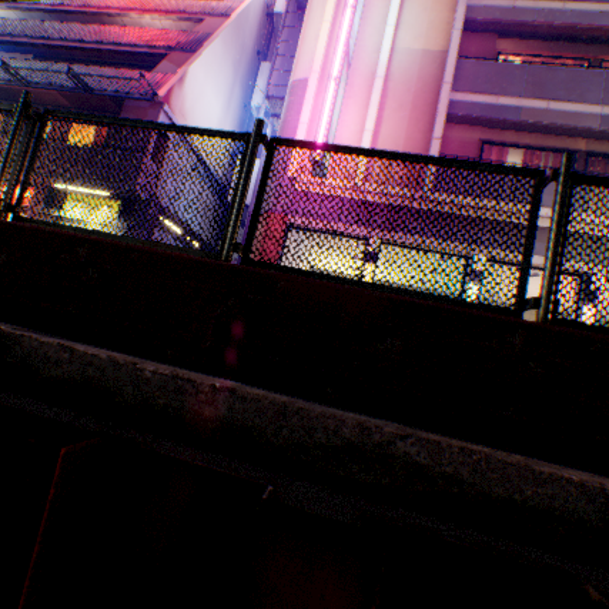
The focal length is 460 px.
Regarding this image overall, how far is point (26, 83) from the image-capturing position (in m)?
14.4

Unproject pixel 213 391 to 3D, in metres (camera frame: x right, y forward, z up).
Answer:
(-0.54, 2.63, -0.50)

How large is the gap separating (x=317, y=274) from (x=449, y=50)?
1318 cm

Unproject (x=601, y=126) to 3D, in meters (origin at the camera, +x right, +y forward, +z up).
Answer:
(8.05, 13.29, 4.94)

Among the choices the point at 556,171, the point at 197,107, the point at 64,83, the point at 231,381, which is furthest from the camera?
the point at 197,107

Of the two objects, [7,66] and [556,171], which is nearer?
[556,171]

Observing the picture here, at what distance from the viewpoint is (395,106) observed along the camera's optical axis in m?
14.1

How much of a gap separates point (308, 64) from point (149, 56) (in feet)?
22.2

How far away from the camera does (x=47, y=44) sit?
17.0 m

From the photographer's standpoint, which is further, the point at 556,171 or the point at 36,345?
the point at 556,171

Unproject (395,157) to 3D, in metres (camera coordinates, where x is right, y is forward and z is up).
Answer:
(0.72, 3.75, 1.20)

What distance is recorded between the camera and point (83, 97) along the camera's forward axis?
14658mm

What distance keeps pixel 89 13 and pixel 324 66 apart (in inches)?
513

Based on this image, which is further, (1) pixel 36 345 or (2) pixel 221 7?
(2) pixel 221 7

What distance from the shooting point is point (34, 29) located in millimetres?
17902

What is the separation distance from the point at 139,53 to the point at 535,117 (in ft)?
45.8

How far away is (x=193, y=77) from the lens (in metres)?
15.8

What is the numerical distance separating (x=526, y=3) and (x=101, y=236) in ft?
50.8

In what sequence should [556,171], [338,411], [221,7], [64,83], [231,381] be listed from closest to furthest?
[338,411]
[231,381]
[556,171]
[64,83]
[221,7]

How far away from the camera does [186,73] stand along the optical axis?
1518 centimetres

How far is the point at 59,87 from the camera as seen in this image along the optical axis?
47.7ft

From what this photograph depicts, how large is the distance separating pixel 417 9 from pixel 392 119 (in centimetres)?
376

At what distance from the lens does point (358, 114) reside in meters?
14.2
